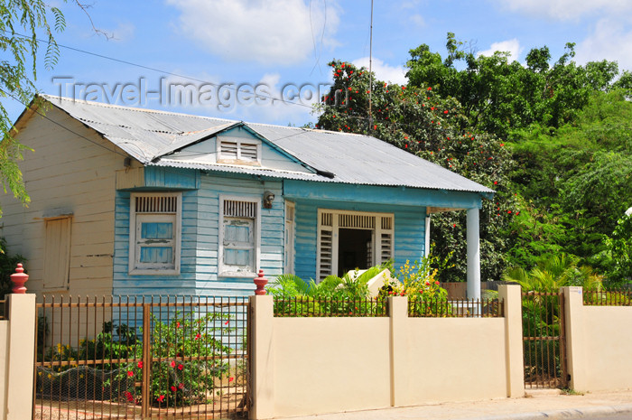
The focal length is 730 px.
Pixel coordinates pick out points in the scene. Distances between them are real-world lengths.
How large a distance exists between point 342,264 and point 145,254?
7998mm

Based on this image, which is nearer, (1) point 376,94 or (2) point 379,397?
(2) point 379,397

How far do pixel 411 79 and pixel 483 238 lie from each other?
11.0 meters

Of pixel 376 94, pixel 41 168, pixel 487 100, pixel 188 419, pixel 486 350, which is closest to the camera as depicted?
pixel 188 419

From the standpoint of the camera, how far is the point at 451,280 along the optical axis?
952 inches

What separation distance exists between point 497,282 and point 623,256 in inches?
303

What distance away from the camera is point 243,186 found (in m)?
13.6

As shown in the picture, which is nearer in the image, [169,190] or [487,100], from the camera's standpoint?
[169,190]

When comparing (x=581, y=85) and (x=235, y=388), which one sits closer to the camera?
(x=235, y=388)

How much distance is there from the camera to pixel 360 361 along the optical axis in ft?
34.9

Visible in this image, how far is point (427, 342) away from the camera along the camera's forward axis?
36.7 ft

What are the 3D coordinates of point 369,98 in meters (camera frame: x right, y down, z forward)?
(1.73, -3.61, 23.45)

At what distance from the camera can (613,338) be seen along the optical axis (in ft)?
42.4

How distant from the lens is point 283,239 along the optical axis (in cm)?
1400

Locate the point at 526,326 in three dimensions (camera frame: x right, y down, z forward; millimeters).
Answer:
(3873, 2140, 13375)

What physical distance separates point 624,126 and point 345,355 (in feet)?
60.5

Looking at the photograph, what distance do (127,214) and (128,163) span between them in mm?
982

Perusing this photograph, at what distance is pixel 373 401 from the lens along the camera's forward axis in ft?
35.1

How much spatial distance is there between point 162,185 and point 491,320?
19.7 ft

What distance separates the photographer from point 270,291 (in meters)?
12.4

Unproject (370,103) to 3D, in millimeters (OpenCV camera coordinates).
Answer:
(1705, -3325, 22719)

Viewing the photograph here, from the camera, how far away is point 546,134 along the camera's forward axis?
30422mm

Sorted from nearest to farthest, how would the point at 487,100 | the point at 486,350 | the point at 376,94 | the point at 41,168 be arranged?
the point at 486,350
the point at 41,168
the point at 376,94
the point at 487,100
